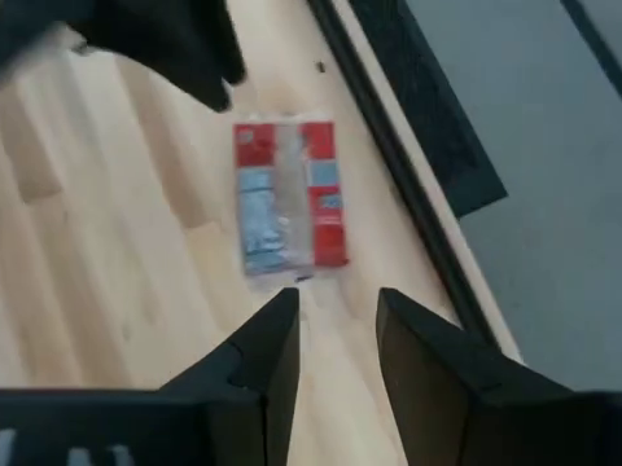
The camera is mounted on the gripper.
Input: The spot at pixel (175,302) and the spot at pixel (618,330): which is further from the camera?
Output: The spot at pixel (618,330) is the farther one.
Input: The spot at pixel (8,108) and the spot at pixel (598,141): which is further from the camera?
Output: The spot at pixel (598,141) is the farther one.
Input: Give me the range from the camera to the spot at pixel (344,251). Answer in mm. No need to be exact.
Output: Approximately 414 mm.
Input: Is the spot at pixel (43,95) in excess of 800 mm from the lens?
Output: No
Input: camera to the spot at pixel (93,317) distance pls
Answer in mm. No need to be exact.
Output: Approximately 381 mm.
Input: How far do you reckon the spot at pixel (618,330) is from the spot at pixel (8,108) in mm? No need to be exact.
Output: Somewhere around 1600 mm.
